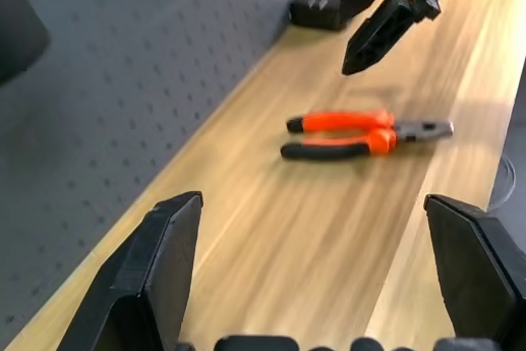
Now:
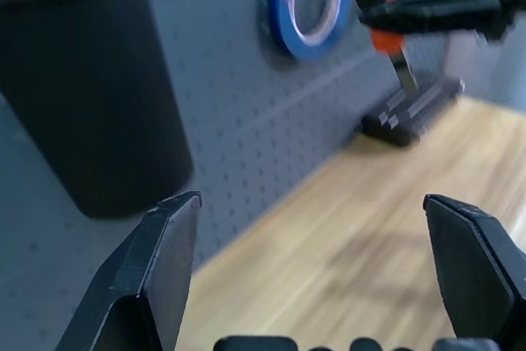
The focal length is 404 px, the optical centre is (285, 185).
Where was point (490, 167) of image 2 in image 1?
[430, 33]
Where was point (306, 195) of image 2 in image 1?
[242, 98]
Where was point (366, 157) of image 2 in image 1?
[300, 47]
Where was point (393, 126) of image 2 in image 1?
[322, 7]
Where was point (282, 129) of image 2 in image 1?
[196, 24]
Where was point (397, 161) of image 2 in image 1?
[332, 46]
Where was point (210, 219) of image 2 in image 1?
[135, 137]
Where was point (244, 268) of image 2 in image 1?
[187, 184]
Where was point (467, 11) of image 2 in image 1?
out of view
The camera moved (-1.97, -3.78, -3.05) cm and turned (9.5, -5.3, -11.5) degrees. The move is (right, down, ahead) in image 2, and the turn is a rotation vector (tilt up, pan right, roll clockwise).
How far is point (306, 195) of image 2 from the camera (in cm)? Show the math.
In image 1: (242, 98)
Lens distortion: small
Without the rotation = (242, 98) rotated by (-9.5, 5.3, 11.5) degrees = (291, 163)
Shift in y = 163 - 195 = -32 px
Pixels from centre = 163 - 185 = -22 px
Depth = (focal length * move down - pixels from centre * move ahead) / shift = (404 * (-3.78) - (-22) * (-3.05)) / (-32) = (-1527.12 - 67.1) / (-32) = -1594.22 / (-32) = 49.8 cm
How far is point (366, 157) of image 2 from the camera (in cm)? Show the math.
In image 1: (300, 47)
Lens distortion: small
Without the rotation = (300, 47) rotated by (-9.5, 5.3, 11.5) degrees = (356, 126)
Shift in y = 126 - 157 = -31 px
Pixels from centre = 126 - 185 = -59 px
Depth = (focal length * move down - pixels from centre * move ahead) / shift = (404 * (-3.78) - (-59) * (-3.05)) / (-31) = (-1527.12 - 179.95) / (-31) = -1707.07 / (-31) = 55.1 cm
